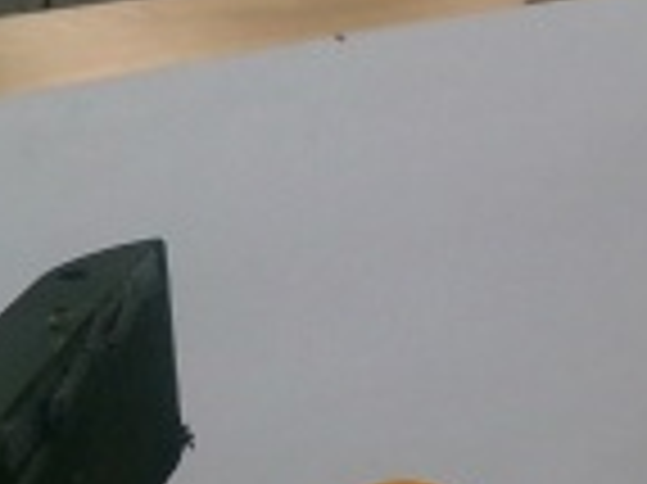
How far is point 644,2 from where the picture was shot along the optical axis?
0.512 metres

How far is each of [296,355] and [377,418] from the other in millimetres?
35

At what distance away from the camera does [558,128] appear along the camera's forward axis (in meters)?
0.414

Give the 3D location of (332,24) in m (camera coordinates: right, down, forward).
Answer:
(0.006, -0.111, 0.511)

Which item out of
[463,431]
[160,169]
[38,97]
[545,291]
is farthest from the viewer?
[38,97]

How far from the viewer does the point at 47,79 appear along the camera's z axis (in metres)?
0.457

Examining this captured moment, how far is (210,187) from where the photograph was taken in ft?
1.217

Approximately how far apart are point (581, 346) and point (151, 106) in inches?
7.93

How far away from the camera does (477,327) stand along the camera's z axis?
0.320 metres

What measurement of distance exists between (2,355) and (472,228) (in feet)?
0.962

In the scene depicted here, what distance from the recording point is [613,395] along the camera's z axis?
300 mm

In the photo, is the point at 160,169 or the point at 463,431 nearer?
the point at 463,431

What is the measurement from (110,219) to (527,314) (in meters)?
0.149

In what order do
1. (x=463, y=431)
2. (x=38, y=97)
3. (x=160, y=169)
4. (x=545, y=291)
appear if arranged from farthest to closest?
(x=38, y=97)
(x=160, y=169)
(x=545, y=291)
(x=463, y=431)

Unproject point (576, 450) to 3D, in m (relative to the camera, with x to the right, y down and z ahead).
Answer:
(0.075, 0.062, 0.282)

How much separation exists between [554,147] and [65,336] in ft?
1.140

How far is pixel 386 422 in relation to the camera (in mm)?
288

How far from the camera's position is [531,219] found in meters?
0.366

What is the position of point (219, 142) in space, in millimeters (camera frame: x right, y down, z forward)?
(-39, -38, 393)

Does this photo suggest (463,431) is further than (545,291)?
No

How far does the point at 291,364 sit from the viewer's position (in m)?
0.305

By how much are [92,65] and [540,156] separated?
21.1 centimetres
